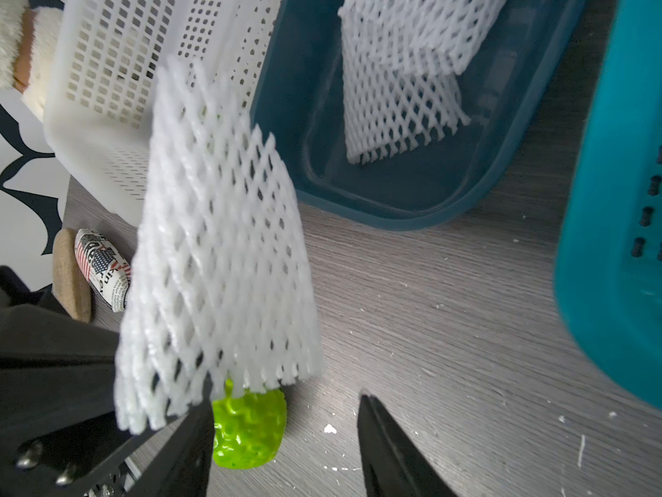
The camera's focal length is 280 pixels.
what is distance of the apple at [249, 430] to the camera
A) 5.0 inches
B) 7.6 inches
B
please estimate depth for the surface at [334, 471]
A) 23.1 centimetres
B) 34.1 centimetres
A
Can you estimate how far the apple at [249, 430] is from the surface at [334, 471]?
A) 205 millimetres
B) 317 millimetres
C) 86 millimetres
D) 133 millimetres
C
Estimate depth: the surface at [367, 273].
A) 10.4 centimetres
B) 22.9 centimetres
B
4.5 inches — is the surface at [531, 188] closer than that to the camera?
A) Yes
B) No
B
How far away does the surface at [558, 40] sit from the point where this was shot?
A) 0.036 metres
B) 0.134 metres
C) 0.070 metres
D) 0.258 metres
B
